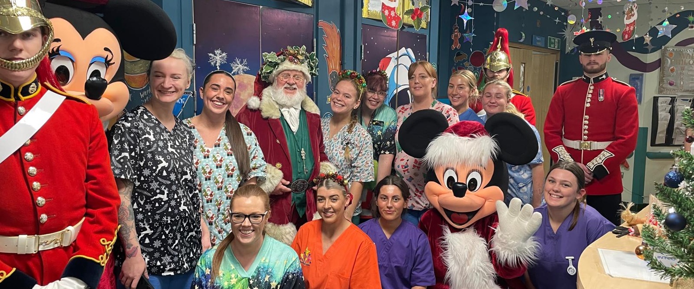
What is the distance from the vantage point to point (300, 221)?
10.5 ft

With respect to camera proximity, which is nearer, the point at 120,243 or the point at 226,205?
the point at 120,243

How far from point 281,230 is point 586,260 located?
5.21 ft

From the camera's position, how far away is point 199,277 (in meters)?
2.07

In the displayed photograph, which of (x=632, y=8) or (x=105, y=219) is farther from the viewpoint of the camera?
(x=632, y=8)

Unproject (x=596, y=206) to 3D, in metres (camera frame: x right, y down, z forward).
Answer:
(1.79, 0.44, 3.74)

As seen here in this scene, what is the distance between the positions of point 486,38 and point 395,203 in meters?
5.49

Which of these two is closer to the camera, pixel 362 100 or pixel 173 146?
pixel 173 146

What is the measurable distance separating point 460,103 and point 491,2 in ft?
14.1

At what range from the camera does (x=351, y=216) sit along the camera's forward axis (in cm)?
316

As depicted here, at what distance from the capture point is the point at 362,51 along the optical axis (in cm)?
488

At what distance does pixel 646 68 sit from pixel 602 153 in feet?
15.9

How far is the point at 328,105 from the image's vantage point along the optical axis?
450cm

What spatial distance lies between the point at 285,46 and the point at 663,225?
2969 millimetres

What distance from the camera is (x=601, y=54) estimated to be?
3645 mm

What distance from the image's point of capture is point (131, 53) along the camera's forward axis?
2.33m

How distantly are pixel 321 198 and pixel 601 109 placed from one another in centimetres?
229

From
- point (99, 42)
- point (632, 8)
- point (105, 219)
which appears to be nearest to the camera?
point (105, 219)

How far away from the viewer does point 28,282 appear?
159 centimetres

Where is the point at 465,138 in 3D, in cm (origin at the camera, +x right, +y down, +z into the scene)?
(61, -3, 271)

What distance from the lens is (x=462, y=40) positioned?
7.60m

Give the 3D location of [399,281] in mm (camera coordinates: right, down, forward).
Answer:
(266, 691, 2627)

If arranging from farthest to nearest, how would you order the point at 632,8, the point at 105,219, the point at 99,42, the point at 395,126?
1. the point at 632,8
2. the point at 395,126
3. the point at 99,42
4. the point at 105,219
